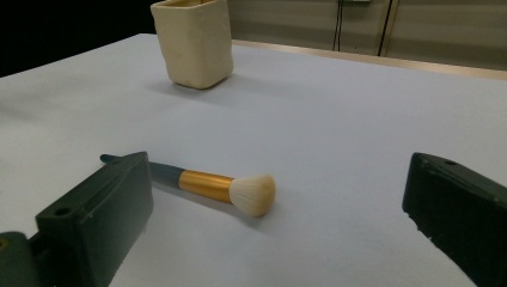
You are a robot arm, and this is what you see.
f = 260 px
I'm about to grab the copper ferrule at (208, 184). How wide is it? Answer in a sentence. The span of the copper ferrule at (208, 184) from edge to edge is 17 mm.
